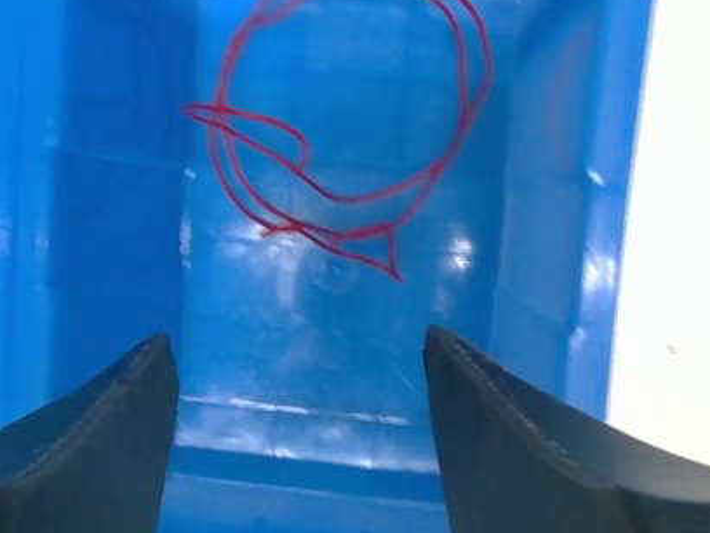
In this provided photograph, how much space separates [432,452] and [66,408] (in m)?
0.200

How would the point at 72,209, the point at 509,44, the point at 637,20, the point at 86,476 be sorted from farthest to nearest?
the point at 509,44, the point at 72,209, the point at 637,20, the point at 86,476

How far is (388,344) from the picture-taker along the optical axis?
10.70 inches

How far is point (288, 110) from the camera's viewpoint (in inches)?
10.47

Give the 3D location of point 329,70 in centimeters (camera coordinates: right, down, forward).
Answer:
(-1.0, -7.6, 26.4)

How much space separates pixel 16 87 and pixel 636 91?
0.148m

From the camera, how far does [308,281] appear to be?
0.892 feet

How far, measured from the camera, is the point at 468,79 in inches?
10.27

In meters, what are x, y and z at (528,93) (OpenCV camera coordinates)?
(0.058, -0.058, 0.232)

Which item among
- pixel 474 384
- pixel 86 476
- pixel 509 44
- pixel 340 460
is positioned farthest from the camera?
pixel 340 460

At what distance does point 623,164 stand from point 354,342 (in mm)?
140

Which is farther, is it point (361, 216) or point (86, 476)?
point (361, 216)

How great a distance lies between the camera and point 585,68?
0.552 feet

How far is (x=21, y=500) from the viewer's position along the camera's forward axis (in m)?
0.066

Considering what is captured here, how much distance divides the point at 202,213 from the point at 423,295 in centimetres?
9.4

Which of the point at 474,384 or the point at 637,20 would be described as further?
the point at 637,20

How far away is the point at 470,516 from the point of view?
113 millimetres

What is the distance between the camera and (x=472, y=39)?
25.9cm

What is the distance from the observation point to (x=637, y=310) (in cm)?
26.9

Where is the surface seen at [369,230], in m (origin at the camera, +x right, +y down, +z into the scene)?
(0.005, -0.014, 0.269)

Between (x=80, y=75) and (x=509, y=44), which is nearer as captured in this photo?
(x=80, y=75)

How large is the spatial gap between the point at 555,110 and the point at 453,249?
0.084 meters

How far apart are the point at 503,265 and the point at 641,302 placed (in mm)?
56
